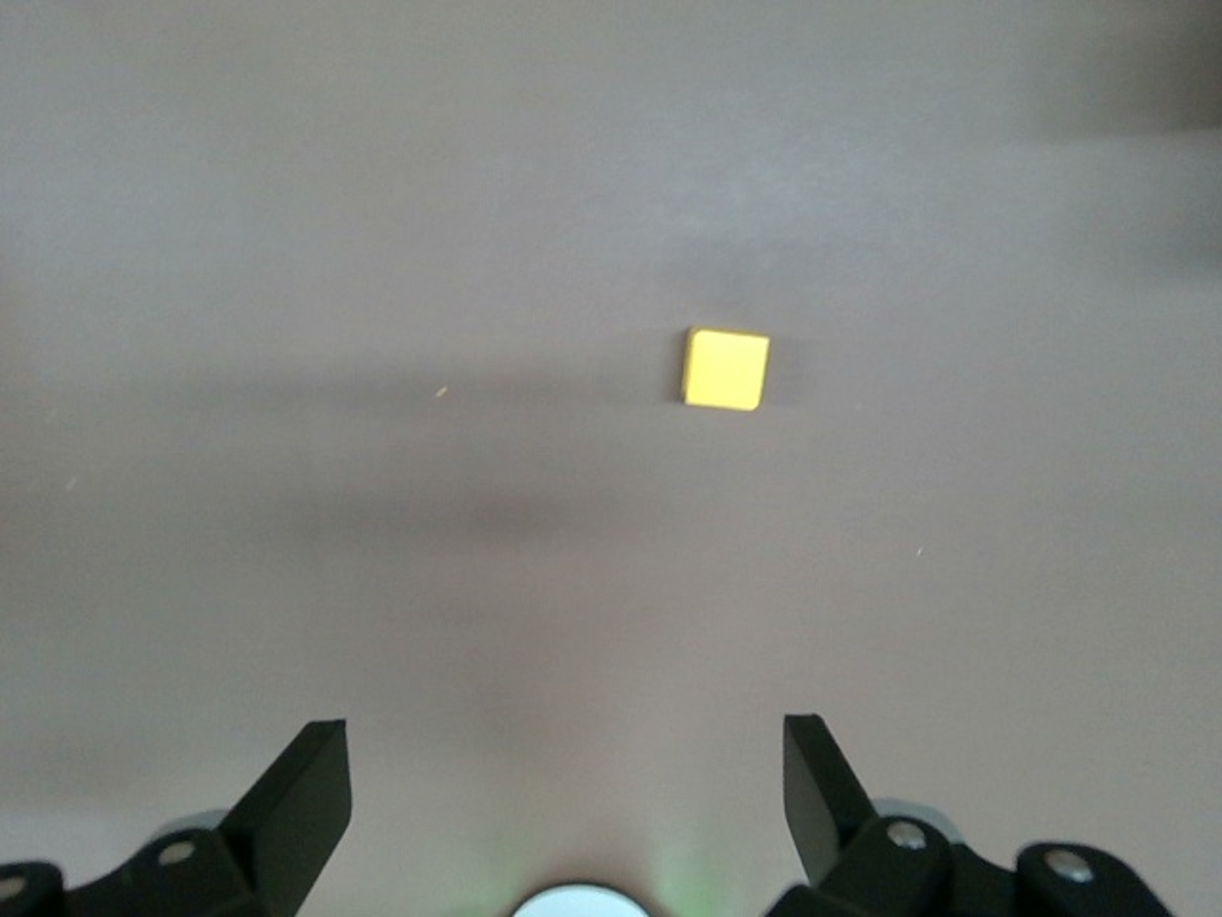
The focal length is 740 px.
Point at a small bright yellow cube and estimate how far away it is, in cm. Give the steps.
Position in the image: (728, 362)
Edges: (686, 364), (764, 374)
Span in the image = √((764 - 686)² + (374 - 364)²) = 79 px
Physical span ≈ 5.4 cm
Depth = focal length · physical span / span in the image = 740 · 5.4 / 79 = 50.6 cm
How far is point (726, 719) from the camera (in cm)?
62.0
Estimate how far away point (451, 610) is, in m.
0.605
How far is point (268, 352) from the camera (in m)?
0.556
